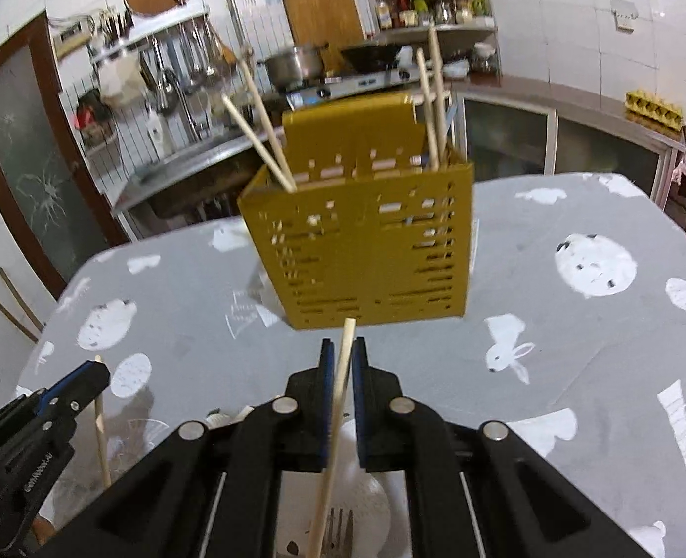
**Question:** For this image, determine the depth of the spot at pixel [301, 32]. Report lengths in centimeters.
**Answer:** It's roughly 120.6 centimeters from the lens.

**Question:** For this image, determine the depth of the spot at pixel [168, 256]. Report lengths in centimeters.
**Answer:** It's roughly 41.1 centimeters from the lens.

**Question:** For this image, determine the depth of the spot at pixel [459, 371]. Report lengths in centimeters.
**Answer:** It's roughly 20.6 centimeters from the lens.

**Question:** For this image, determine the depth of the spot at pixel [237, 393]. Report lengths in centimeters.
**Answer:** It's roughly 22.9 centimeters from the lens.

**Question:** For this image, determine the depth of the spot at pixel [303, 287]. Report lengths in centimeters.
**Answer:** It's roughly 23.4 centimeters from the lens.

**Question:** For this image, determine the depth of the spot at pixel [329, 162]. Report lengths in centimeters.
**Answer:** It's roughly 24.1 centimeters from the lens.

